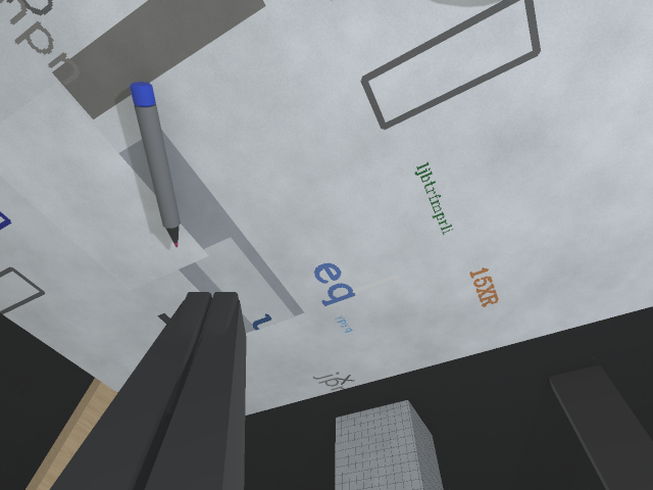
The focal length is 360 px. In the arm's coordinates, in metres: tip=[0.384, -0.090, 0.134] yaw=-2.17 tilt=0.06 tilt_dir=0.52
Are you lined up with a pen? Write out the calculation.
Pen: at (156, 155)
Going straight down, the gripper lands at: (281, 142)
Offset right in the picture ≈ -0.068 m
Offset up in the picture ≈ -0.007 m
Picture right, in the arm's axes = (cos(yaw), sin(yaw)) = (cos(-2.17), sin(-2.17)) = (-0.564, -0.826)
Picture up, in the arm's axes = (-sin(yaw), cos(yaw)) = (0.826, -0.564)
Move = offset right × picture right + offset up × picture up = -0.068 × (-0.564, -0.826) + (-0.007) × (0.826, -0.564) = (0.033, 0.060) m
New position = tip + move = (0.384, -0.090) + (0.033, 0.060) = (0.417, -0.030) m
Distance to move = √(0.033² + 0.060²) = 0.068 m
Lined up (within 0.02 m)? 0.068 ≥ 0.02, so no
